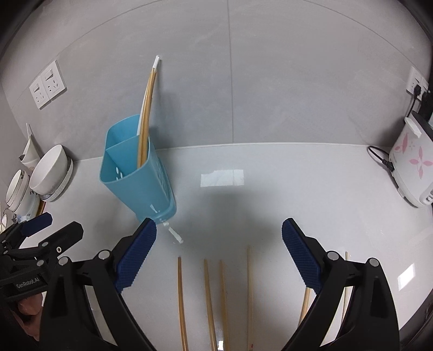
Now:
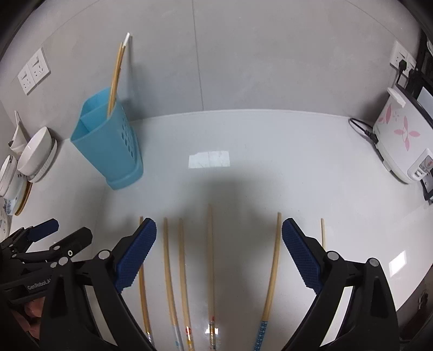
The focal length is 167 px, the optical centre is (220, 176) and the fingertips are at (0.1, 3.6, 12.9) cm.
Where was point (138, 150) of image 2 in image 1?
[169, 185]
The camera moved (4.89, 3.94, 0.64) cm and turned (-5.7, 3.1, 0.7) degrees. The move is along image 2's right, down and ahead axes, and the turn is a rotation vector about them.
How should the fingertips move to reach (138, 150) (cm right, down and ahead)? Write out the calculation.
Same point in image 1: (169, 185)
Lens distortion: too large to triangulate
Depth ≈ 30.8 cm
Right of the camera ≈ -16.6 cm
Down from the camera ≈ -5.3 cm
From the fingertips = (right, down, depth) − fingertips = (-16.6, -5.3, 30.8) − (0.1, 3.6, 12.9) = (-16.7, -8.9, 17.9) cm
Between the fingers? no
